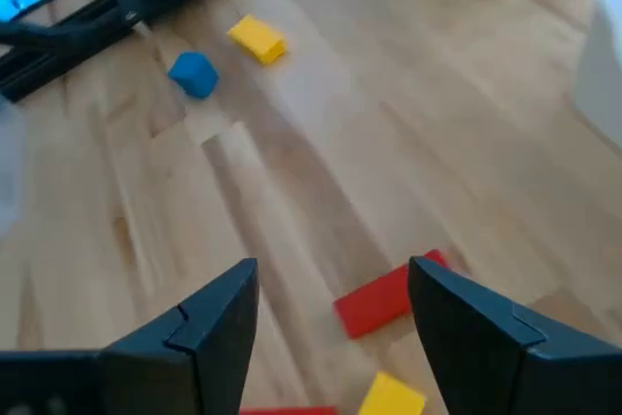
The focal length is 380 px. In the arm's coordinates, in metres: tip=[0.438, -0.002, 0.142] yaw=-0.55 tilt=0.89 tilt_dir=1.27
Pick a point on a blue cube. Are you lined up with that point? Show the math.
Blue cube: pixel (194, 74)
Spot straight below the gripper: (389, 344)
Gap right in the picture ≈ -0.151 m
Gap up in the picture ≈ 0.242 m
Picture right, in the arm's axes = (cos(yaw), sin(yaw)) = (cos(-0.55), sin(-0.55)) = (0.853, -0.523)
Picture up, in the arm's axes = (-sin(yaw), cos(yaw)) = (0.523, 0.853)
Move = gap right * picture right + gap up * picture up = -0.151 * (0.853, -0.523) + 0.242 * (0.523, 0.853) = (-0.002, 0.285) m
Goal = tip + move = (0.438, -0.002) + (-0.002, 0.285) = (0.436, 0.283) m
Distance to move = sqrt((-0.002)^2 + 0.285^2) = 0.285 m
Lined up (within 0.02 m)? 0.285 >= 0.02, so no
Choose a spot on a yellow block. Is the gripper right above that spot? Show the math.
Yellow block: pixel (263, 40)
Spot straight below the gripper: (389, 344)
Gap right in the picture ≈ -0.088 m
Gap up in the picture ≈ 0.281 m
Picture right, in the arm's axes = (cos(yaw), sin(yaw)) = (cos(-0.55), sin(-0.55)) = (0.853, -0.523)
Picture up, in the arm's axes = (-sin(yaw), cos(yaw)) = (0.523, 0.853)
Move = gap right * picture right + gap up * picture up = -0.088 * (0.853, -0.523) + 0.281 * (0.523, 0.853) = (0.072, 0.286) m
Goal = tip + move = (0.438, -0.002) + (0.072, 0.286) = (0.510, 0.284) m
Distance to move = sqrt(0.072^2 + 0.286^2) = 0.295 m
Lined up (within 0.02 m)? 0.295 >= 0.02, so no
